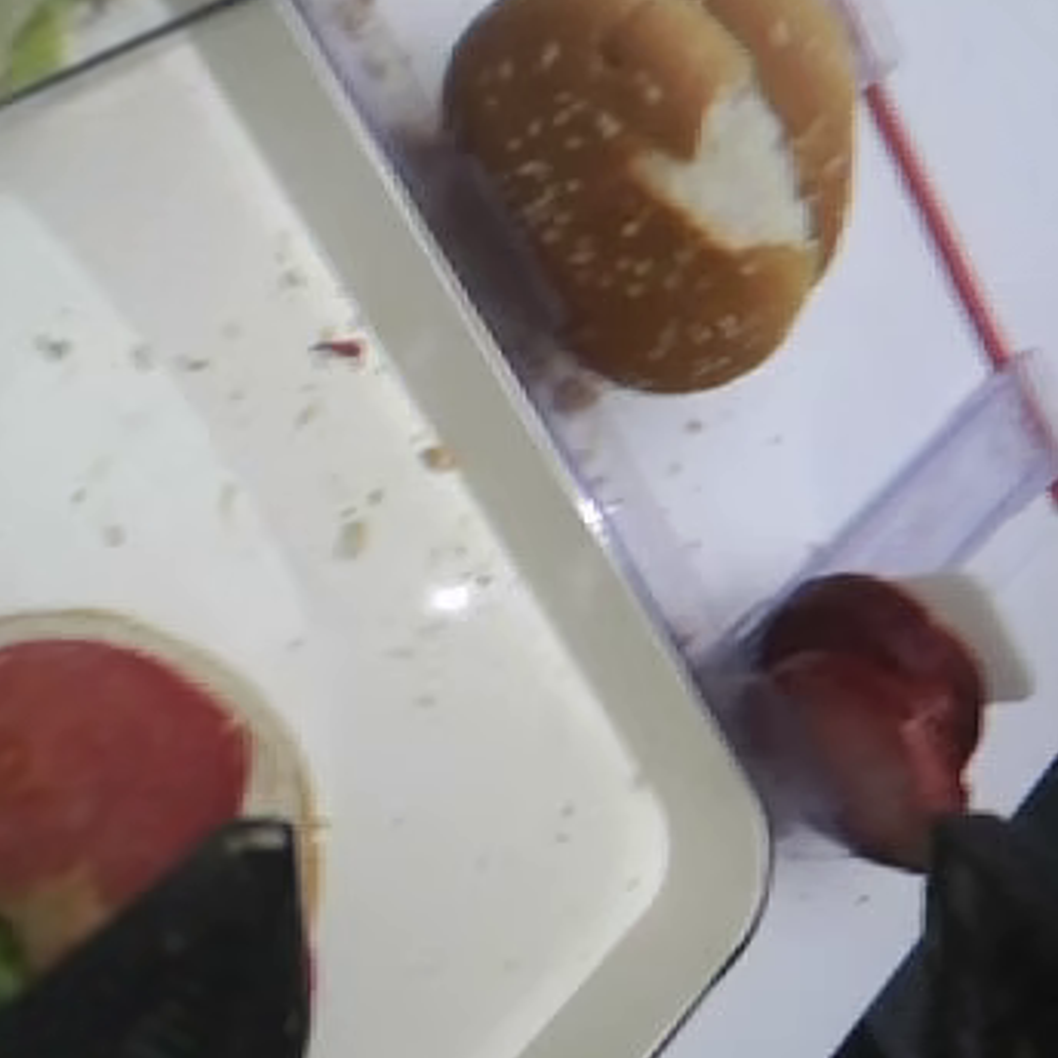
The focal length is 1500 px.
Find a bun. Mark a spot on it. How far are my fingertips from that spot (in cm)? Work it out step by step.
Where the fingertips would meet: at (619, 922), depth ≈ 12.1 cm
Bun: at (653, 93), depth ≈ 27.5 cm
Ahead = object depth − fingertip depth = 27.5 − 12.1 = 15.4 cm
Right of the fingertips ≈ 0.8 cm
Down from the fingertips ≈ -11.6 cm
Distance = √(ahead² + right² + down²) = √(15.4² + 0.8² + (-11.6)²) = 19.3 cm
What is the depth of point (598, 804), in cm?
34.5
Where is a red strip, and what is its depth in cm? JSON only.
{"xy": [994, 346], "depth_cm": 45.3}
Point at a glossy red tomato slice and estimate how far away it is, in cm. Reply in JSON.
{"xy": [66, 767], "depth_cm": 24.7}
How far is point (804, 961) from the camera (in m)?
0.387
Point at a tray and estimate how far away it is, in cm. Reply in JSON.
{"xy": [10, 370], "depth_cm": 27.1}
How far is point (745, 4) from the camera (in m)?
0.288
